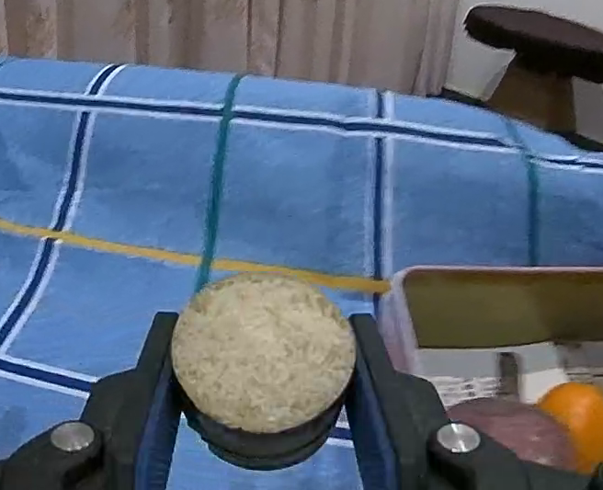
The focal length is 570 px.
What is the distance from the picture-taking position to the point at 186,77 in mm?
299

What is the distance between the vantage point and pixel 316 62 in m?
1.66

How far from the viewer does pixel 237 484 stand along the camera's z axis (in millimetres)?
175

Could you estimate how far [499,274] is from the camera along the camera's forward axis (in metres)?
0.21

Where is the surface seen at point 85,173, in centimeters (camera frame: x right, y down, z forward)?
(-11.1, -3.6, 27.6)

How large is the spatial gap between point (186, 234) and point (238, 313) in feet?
0.56

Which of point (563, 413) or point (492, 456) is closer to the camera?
point (492, 456)

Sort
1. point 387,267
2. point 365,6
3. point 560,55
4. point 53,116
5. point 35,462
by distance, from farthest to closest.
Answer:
point 365,6 > point 560,55 > point 53,116 > point 387,267 > point 35,462

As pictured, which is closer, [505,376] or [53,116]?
[505,376]

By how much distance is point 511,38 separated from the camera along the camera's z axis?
5.571ft

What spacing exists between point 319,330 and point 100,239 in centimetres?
18.9

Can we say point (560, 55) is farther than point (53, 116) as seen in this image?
Yes

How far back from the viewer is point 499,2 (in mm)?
2190

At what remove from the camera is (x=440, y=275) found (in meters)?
0.20

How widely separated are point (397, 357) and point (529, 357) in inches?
3.42

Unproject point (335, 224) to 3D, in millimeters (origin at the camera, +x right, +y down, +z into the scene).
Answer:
(16, -9, 265)

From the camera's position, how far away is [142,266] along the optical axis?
0.832ft

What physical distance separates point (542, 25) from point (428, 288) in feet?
6.38

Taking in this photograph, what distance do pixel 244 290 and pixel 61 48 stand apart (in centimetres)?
112.4

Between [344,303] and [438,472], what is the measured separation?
0.17 meters

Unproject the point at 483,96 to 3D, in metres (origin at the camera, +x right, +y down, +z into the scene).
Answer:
(0.836, -0.654, 2.417)

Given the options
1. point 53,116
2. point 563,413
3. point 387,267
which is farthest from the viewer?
point 53,116

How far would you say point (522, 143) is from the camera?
0.28 metres
